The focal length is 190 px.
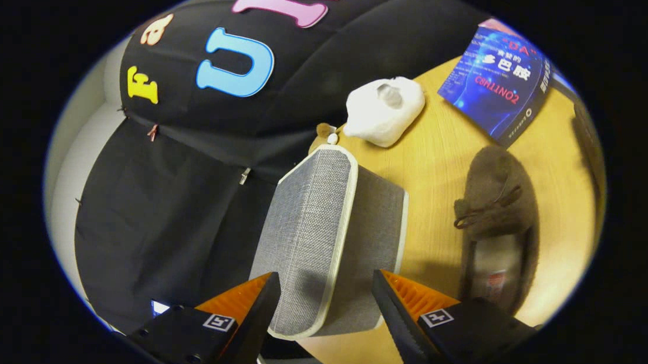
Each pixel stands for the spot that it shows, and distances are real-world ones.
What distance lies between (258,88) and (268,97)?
0.194ft

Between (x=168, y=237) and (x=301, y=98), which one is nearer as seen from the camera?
(x=301, y=98)

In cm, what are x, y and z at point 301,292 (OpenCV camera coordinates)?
(-2.2, 11.6, 15.0)

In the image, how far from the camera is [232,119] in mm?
793

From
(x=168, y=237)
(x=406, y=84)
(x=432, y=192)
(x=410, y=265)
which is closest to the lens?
(x=410, y=265)

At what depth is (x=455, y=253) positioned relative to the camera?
184 millimetres

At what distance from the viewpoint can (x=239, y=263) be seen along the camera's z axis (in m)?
0.858

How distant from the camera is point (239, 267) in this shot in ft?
2.784

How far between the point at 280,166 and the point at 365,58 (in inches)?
30.77

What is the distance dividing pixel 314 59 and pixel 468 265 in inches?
26.21

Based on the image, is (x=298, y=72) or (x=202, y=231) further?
(x=202, y=231)

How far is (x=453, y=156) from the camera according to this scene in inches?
9.96

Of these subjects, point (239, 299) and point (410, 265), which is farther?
point (410, 265)

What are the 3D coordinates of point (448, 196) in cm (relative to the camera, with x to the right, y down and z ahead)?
(18.0, 2.0, 23.6)

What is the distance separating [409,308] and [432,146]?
312mm

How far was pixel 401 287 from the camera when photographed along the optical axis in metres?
0.099

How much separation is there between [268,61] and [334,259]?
662mm

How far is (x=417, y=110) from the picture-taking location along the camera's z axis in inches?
12.32

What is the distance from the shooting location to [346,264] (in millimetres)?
191

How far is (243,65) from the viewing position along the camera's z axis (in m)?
0.507

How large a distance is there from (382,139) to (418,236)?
21.7 cm

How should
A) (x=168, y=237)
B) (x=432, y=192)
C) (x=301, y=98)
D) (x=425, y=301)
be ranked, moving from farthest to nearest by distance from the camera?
(x=168, y=237)
(x=301, y=98)
(x=432, y=192)
(x=425, y=301)

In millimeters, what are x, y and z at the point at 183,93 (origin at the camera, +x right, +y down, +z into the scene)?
(-645, -493, 614)
